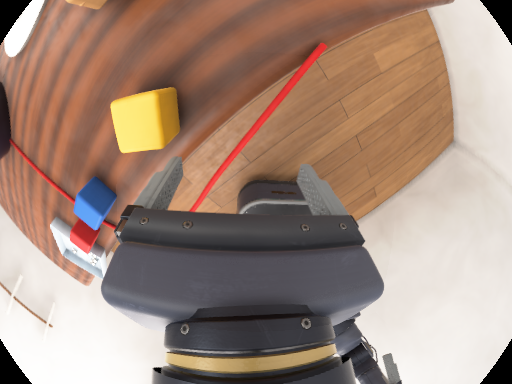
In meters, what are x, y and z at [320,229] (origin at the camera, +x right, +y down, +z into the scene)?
(0.029, 0.017, 0.075)

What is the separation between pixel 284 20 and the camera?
0.110 meters

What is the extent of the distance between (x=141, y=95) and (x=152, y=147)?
0.045m

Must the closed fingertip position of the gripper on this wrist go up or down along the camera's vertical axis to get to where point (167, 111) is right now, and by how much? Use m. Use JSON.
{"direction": "up", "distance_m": 0.047}

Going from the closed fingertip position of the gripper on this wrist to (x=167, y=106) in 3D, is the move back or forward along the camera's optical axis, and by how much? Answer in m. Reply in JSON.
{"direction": "back", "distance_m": 0.036}

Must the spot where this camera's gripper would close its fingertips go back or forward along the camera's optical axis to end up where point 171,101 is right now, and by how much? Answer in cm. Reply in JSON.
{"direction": "back", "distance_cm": 2.9}

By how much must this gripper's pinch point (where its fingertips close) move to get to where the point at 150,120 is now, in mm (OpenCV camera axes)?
(-69, -34, -48)

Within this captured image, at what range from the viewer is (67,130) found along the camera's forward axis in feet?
0.447

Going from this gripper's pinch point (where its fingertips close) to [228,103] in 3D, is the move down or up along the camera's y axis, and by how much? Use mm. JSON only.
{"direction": "up", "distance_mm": 67}

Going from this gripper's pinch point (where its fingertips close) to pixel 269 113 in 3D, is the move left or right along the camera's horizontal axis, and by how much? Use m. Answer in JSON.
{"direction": "right", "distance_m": 0.027}

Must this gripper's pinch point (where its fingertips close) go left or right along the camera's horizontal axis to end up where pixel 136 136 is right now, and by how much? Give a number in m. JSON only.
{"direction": "left", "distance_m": 0.086}

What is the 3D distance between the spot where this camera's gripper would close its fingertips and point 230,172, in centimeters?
89.6

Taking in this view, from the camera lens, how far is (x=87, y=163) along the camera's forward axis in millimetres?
171

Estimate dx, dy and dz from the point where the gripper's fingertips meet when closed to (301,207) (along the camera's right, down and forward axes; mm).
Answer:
(253, 103, 751)

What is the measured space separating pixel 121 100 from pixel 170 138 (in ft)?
0.189

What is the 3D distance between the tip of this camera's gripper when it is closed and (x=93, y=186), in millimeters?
211

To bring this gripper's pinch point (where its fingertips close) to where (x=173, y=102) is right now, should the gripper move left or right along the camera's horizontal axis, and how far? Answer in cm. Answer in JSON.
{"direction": "left", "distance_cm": 6.3}

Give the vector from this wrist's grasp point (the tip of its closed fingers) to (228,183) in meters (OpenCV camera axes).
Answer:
(-0.156, -0.031, 0.925)

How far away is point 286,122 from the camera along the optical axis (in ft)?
2.917

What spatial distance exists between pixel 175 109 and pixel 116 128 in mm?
59
